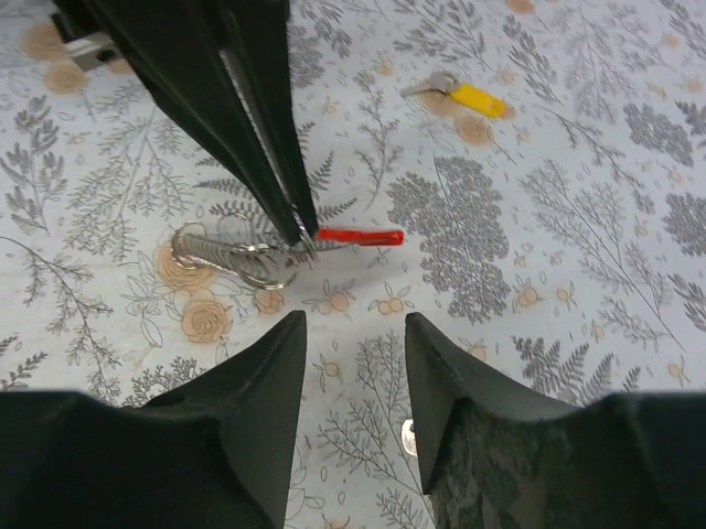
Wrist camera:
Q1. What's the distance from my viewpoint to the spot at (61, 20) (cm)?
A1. 14.0 centimeters

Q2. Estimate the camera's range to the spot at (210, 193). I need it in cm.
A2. 29.0 centimeters

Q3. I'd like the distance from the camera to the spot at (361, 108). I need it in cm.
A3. 33.6 centimeters

